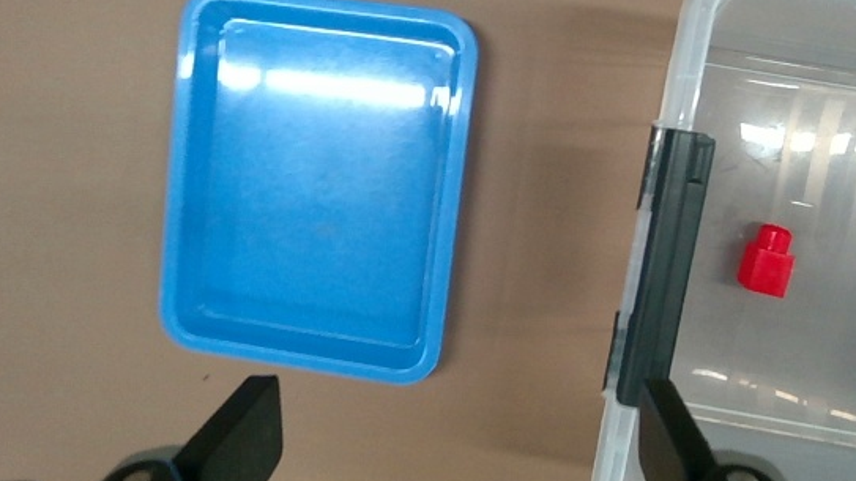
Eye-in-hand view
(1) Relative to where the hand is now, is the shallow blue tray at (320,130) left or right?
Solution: Left.
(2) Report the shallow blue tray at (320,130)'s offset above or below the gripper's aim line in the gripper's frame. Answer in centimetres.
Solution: Up by 7.6 centimetres.
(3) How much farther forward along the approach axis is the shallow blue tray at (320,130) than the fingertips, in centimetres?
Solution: 40.4 centimetres.
